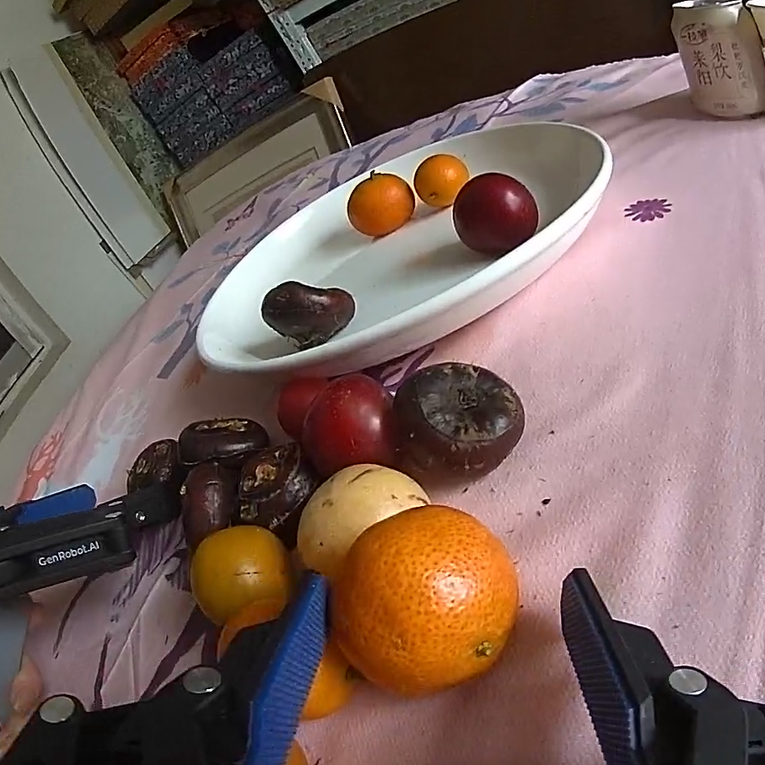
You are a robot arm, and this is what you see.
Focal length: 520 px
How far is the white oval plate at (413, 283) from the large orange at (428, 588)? 0.193 meters
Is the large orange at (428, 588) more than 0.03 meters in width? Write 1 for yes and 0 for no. 1
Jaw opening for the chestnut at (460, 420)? 0.041 meters
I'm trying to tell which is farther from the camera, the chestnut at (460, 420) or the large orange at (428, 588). the chestnut
